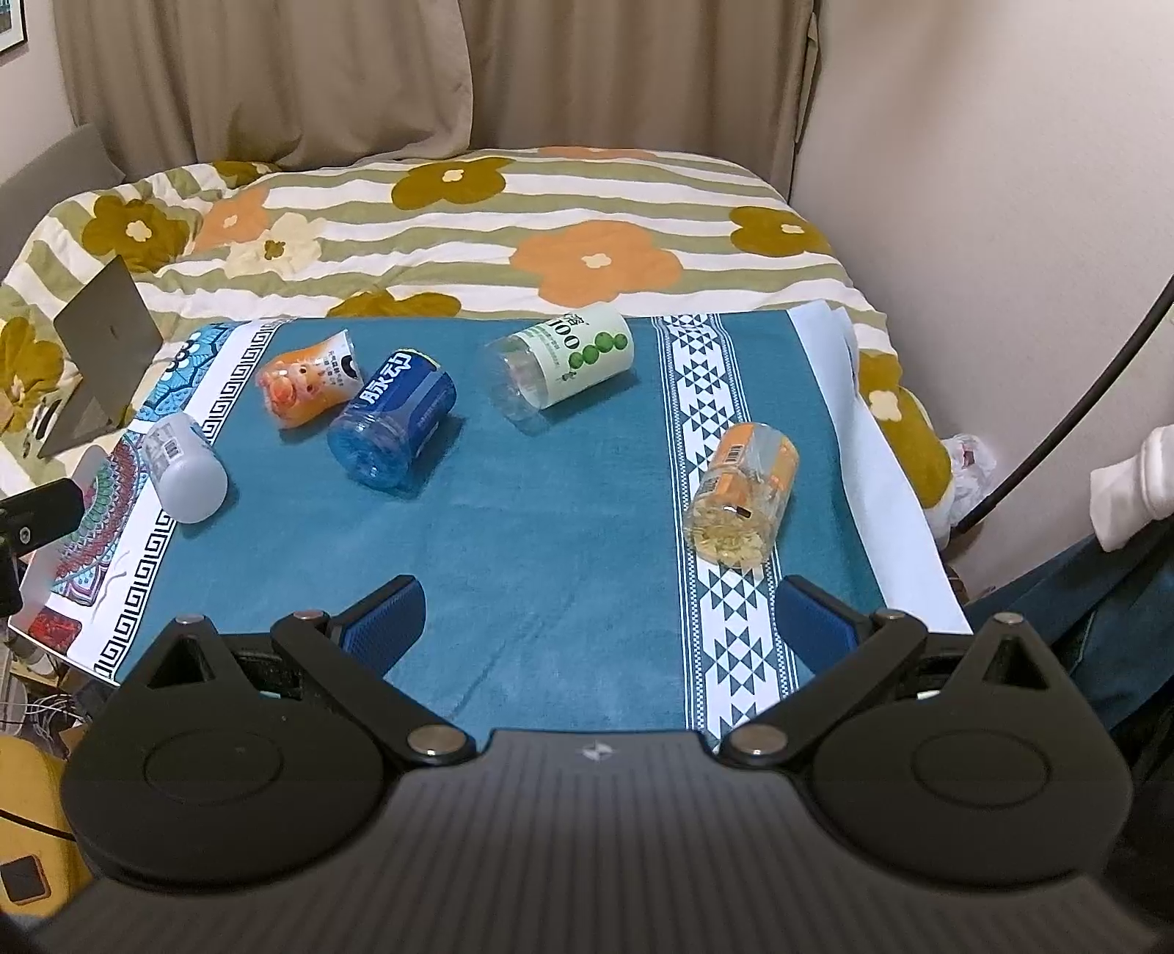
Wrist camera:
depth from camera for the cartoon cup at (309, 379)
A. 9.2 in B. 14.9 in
B

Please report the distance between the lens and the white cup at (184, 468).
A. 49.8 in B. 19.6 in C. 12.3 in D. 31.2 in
C

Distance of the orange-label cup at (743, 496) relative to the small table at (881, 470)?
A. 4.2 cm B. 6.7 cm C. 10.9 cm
C

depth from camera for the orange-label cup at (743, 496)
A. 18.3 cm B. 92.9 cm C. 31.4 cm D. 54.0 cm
C

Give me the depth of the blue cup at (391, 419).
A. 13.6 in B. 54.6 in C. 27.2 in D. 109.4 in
A

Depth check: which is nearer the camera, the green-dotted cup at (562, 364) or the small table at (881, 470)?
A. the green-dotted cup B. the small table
B

